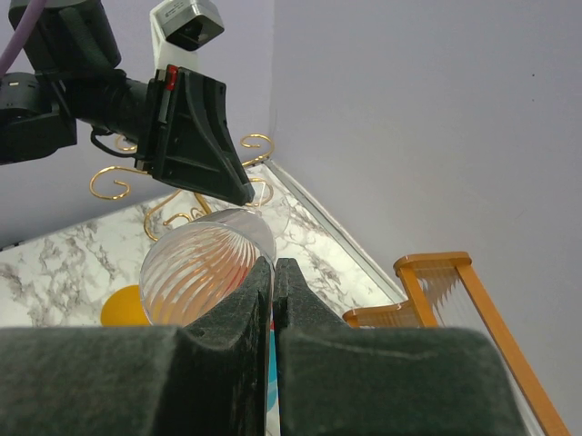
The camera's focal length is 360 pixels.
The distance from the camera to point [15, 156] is 33.3cm.
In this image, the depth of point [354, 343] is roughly 3.4cm.
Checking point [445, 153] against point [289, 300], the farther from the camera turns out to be point [445, 153].
